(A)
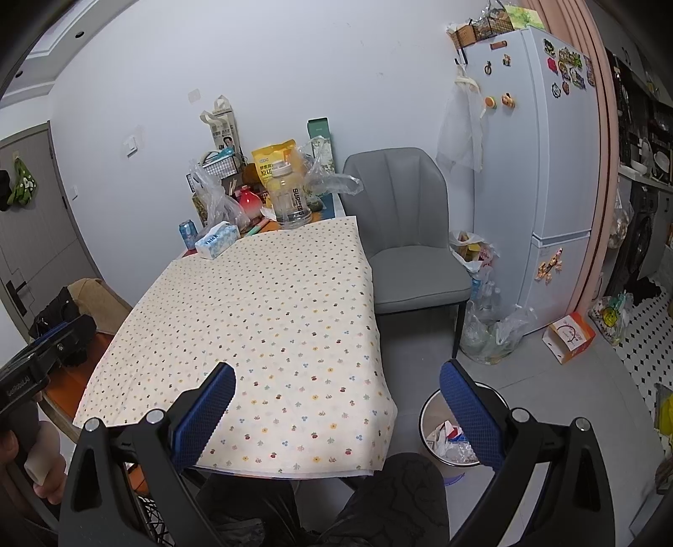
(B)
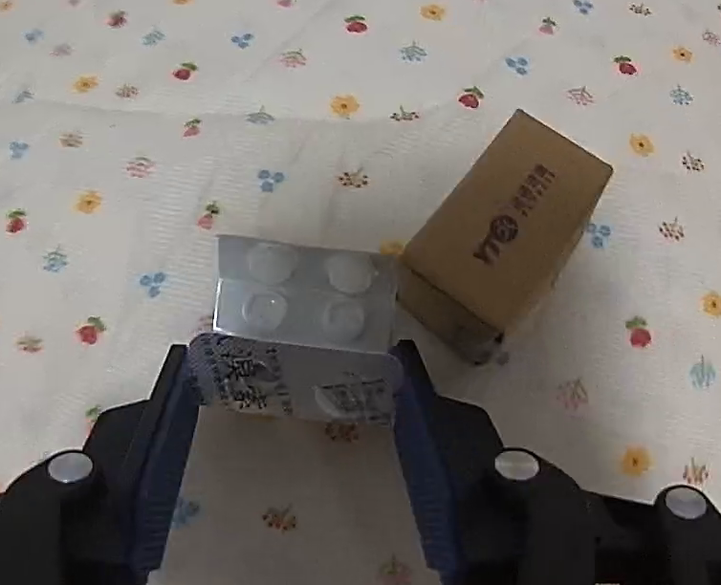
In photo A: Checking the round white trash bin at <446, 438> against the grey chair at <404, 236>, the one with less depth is the round white trash bin.
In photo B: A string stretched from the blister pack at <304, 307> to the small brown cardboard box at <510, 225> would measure 4.4 cm.
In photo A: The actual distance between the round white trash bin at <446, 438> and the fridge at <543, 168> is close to 100.0 cm.
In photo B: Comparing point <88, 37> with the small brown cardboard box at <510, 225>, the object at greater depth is point <88, 37>.
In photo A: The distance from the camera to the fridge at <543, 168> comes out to 63.5 cm.
